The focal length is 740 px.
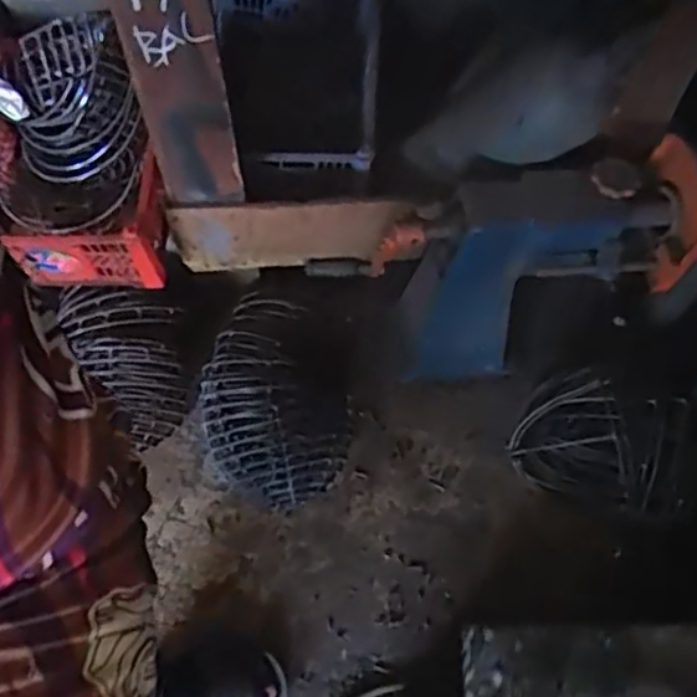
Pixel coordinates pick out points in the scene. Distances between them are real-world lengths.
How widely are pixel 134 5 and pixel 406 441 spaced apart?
0.794 meters

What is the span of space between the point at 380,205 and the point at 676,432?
604 millimetres

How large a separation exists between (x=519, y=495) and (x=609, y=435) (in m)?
0.178

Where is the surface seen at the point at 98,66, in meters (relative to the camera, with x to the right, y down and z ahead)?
(-0.391, -0.442, 1.154)

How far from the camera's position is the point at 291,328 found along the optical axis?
49.70 inches

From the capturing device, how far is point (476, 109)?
1.189 m

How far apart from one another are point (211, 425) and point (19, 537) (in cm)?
97.5

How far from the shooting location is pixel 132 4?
2.808 feet

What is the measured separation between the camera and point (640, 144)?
1.126 m

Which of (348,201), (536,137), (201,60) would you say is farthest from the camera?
(348,201)

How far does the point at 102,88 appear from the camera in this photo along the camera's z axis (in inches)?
46.16

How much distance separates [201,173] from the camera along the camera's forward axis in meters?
1.105

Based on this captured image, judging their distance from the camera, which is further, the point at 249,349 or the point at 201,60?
the point at 249,349

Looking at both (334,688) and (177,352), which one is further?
(177,352)

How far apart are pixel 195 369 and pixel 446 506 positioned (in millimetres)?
487

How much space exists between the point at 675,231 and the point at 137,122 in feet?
2.813

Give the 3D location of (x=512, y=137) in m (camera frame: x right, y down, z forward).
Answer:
(0.240, -0.309, 1.072)

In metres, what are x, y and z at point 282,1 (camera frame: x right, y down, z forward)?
(-0.124, -0.652, 1.380)

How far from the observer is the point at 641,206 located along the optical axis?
1.061 meters

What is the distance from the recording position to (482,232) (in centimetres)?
104.2

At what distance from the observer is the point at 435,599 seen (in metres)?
1.192

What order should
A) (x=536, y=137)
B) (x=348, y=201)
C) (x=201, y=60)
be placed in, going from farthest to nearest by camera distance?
(x=348, y=201), (x=536, y=137), (x=201, y=60)

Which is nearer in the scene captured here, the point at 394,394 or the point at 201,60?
the point at 201,60
